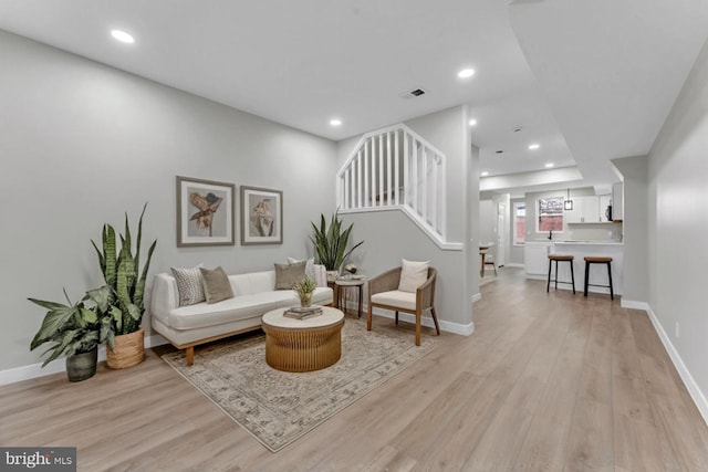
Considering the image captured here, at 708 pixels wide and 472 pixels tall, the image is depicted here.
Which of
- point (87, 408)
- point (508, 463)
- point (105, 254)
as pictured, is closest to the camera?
point (508, 463)

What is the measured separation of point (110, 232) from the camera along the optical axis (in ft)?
8.91

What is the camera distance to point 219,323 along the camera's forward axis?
9.84 ft

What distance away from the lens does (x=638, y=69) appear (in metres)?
2.28

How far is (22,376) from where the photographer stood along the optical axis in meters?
2.51

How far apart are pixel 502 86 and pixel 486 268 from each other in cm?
780

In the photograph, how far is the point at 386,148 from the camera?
482 cm

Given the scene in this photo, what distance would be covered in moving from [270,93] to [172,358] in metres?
3.03

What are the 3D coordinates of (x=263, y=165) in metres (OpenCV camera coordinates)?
(-1.28, -1.00, 4.27)

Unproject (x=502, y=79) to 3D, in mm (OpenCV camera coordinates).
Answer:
(1540, -1626, 3123)

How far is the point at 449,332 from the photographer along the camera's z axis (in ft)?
12.4

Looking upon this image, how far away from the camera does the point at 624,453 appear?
5.47 feet

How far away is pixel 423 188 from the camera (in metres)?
4.19

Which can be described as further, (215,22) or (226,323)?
(226,323)

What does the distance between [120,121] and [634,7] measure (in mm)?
4136

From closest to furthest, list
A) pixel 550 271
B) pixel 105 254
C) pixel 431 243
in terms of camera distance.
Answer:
pixel 105 254 → pixel 431 243 → pixel 550 271

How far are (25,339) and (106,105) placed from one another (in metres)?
2.23

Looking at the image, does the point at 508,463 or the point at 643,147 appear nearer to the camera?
the point at 508,463

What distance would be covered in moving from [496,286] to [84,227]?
7232 millimetres

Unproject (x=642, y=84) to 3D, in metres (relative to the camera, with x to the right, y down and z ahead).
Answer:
(2.40, -1.26, 2.51)

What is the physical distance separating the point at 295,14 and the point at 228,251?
108 inches

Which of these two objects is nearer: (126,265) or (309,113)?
(126,265)

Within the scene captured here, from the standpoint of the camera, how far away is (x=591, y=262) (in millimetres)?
5734
